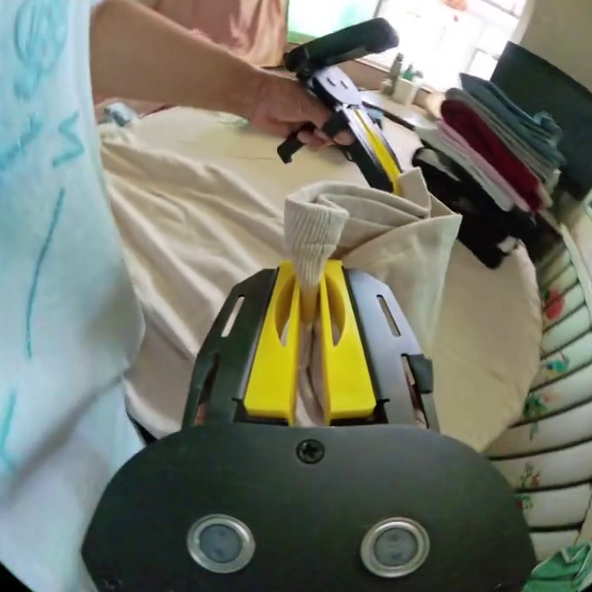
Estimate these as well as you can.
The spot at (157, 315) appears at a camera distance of 14.2 in.
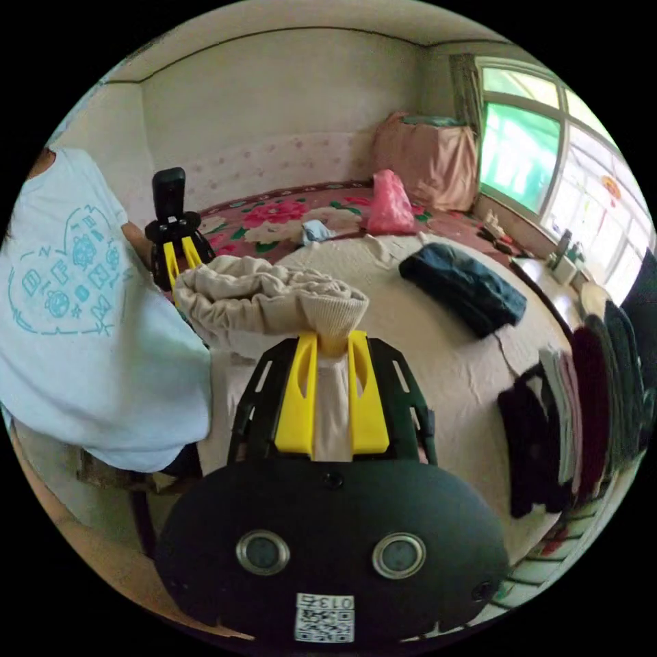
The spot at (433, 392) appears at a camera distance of 15.4 in.
